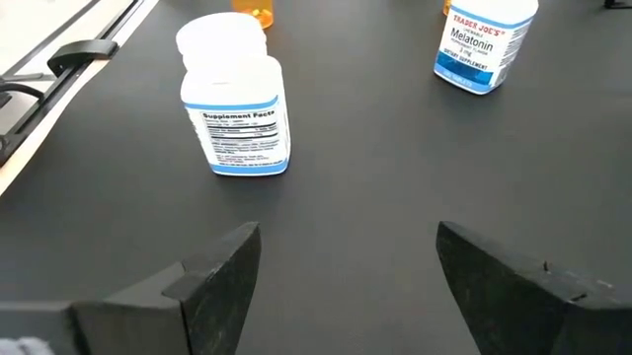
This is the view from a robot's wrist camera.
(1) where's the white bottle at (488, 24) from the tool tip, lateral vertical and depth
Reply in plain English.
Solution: 10.0 cm right, 7.8 cm up and 13.4 cm forward, relative to the hand.
